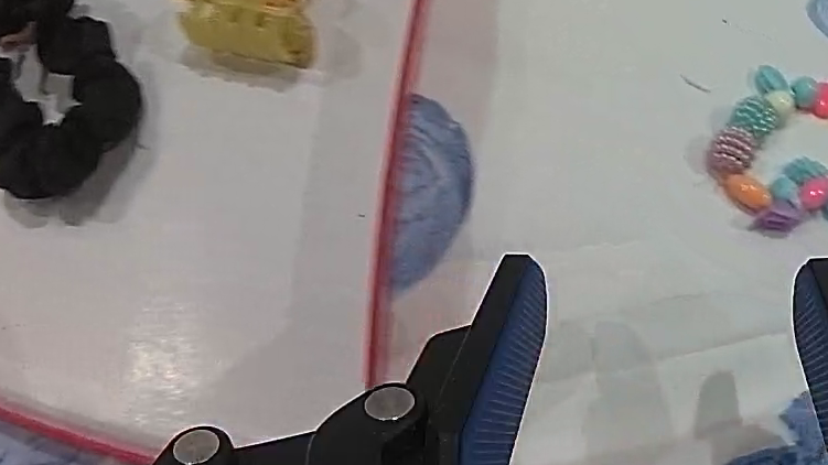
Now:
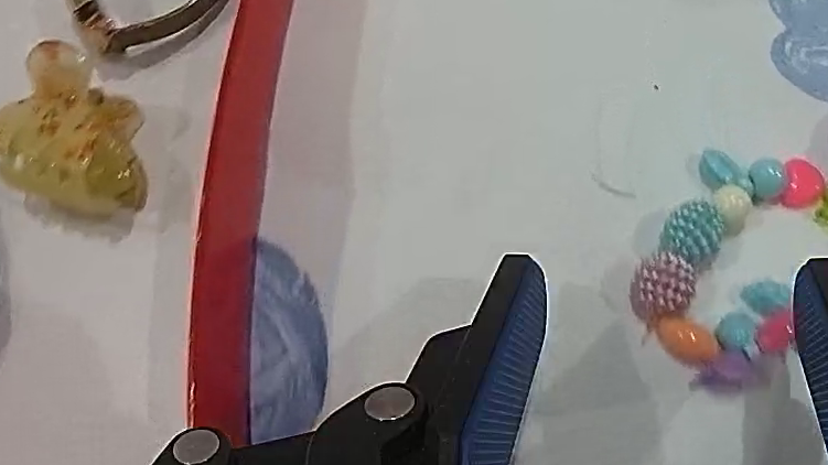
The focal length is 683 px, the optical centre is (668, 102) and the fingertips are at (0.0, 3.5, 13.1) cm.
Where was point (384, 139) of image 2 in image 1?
[522, 35]
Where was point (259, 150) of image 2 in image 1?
[423, 31]
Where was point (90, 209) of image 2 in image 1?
[259, 63]
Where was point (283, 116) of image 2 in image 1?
[440, 10]
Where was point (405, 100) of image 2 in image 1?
[538, 10]
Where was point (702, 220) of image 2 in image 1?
[759, 112]
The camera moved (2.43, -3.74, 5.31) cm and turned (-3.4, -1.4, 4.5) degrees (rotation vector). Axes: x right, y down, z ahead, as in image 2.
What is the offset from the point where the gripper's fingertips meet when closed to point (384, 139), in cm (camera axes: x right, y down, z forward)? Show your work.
Match in image 1: (522, 35)
Lens distortion: too large to triangulate
Depth by eye ≈ 14.5 cm
Right of the camera ≈ -6.4 cm
Down from the camera ≈ 0.8 cm
From the fingertips = (right, down, depth) - fingertips = (-6.4, 0.8, 14.5) - (0.0, 3.5, 13.1) = (-6.4, -2.7, 1.4) cm
Between the fingers? no
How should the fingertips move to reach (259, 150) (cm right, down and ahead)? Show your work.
Match in image 1: (423, 31)
Lens distortion: too large to triangulate
Depth by eye ≈ 13.2 cm
Right of the camera ≈ -9.1 cm
Down from the camera ≈ 1.1 cm
From the fingertips = (right, down, depth) - fingertips = (-9.1, 1.1, 13.2) - (0.0, 3.5, 13.1) = (-9.1, -2.4, 0.1) cm
Between the fingers? no
